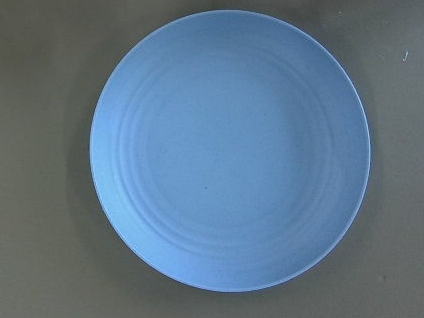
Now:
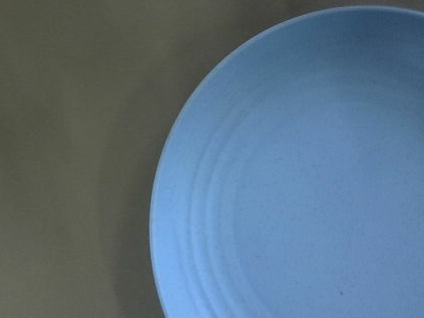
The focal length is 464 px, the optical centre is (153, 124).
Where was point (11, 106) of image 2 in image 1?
[20, 38]
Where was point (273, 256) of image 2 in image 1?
[168, 160]
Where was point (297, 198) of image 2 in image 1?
[191, 127]
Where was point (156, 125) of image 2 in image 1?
[111, 66]
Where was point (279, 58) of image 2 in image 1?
[195, 36]
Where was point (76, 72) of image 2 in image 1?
[65, 23]
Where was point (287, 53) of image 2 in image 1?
[201, 34]
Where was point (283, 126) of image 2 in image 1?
[191, 80]
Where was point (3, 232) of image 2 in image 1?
[2, 117]
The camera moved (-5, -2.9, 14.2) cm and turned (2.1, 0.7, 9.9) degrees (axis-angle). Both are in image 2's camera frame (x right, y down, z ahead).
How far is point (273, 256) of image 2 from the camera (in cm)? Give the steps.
In image 1: (168, 160)
Lens distortion: small
Without the rotation = (168, 160) rotated by (-2.1, -0.7, -9.9) degrees = (170, 174)
Parallax in x = 170 - 273 = -103 px
Pixels from centre = 170 - 153 = 17 px
Depth = (focal length * move right - pixels from centre * move ahead) / parallax = (464 * (-5) - 17 * 14.2) / (-103) = (-2320 - 241.4) / (-103) = -2561.4 / (-103) = 24.9 cm
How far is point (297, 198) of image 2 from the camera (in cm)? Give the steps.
In image 1: (191, 127)
Lens distortion: small
Without the rotation = (191, 127) rotated by (-2.1, -0.7, -9.9) degrees = (187, 138)
Parallax in x = 187 - 297 = -110 px
Pixels from centre = 187 - 153 = 34 px
Depth = (focal length * move right - pixels from centre * move ahead) / parallax = (464 * (-5) - 34 * 14.2) / (-110) = (-2320 - 482.8) / (-110) = -2802.8 / (-110) = 25.5 cm
